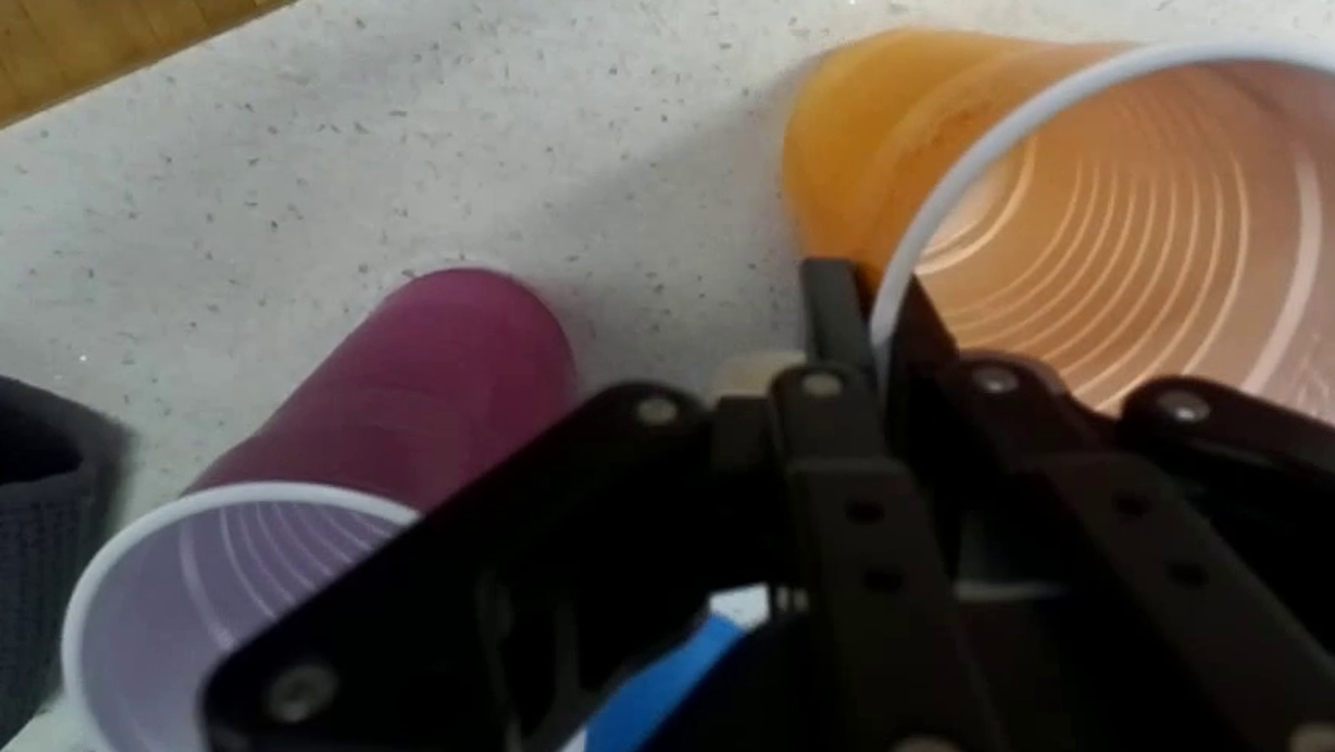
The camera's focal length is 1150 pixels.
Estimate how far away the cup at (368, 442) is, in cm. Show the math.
Physical size ≈ 13.0 cm
Edge pixels: (89, 733), (520, 285)
Apparent size = √((520 - 89)² + (733 - 285)²) = 622 px
Depth = focal length × physical size / apparent size = 1150 × 13.0 / 622 = 24.0 cm
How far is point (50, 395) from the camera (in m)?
0.321
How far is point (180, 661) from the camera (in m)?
0.229
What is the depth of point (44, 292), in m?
0.309
